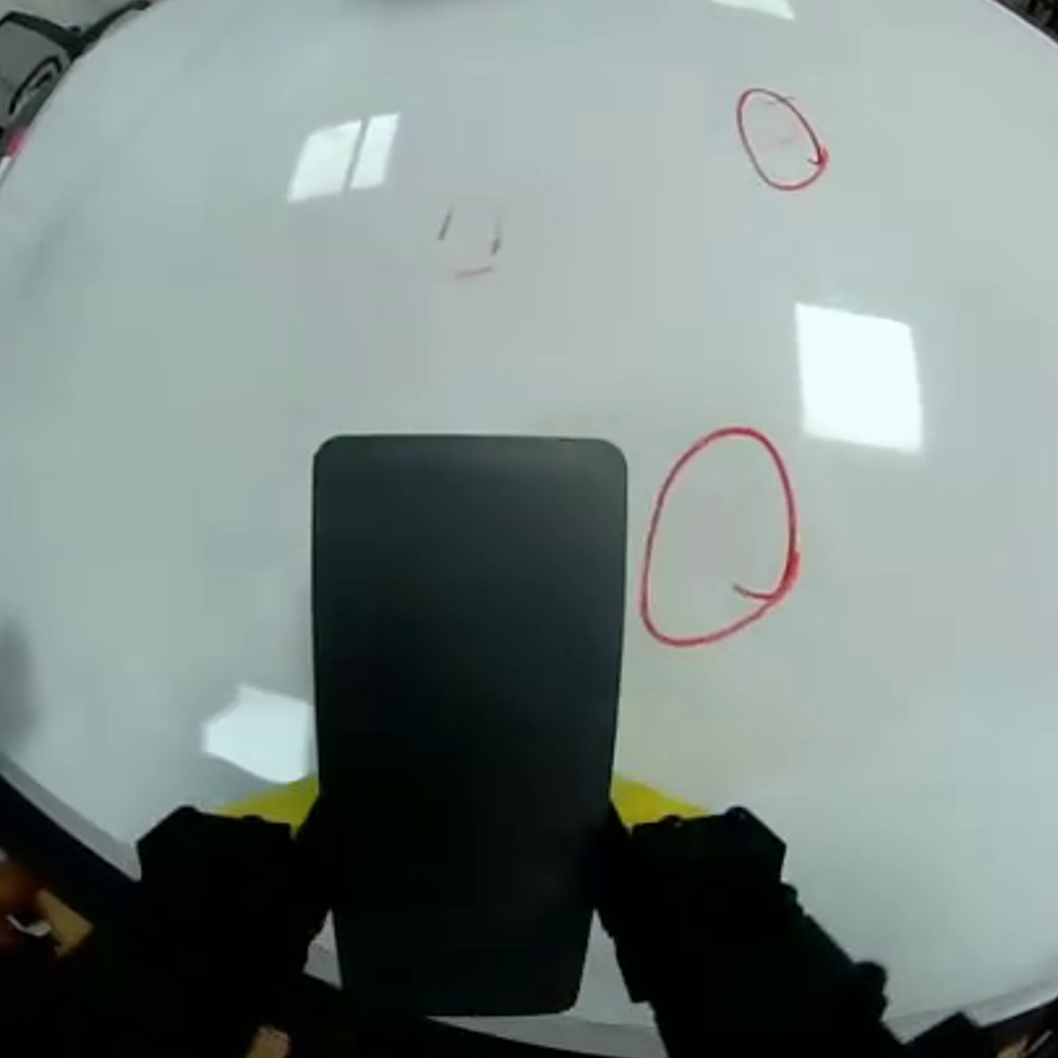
> How wide must the gripper open to fit around the black eraser? Answer in millimeters.
~48 mm
> Which of these two is further from the camera: the black eraser, the whiteboard?
the whiteboard
